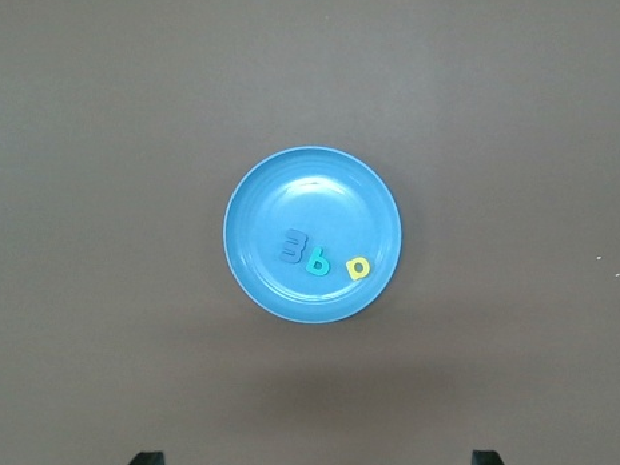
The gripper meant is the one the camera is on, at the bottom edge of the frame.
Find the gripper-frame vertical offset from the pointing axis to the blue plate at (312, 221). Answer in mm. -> up 76 mm
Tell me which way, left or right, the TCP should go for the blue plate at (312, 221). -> left
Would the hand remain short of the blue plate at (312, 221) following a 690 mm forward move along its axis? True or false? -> false
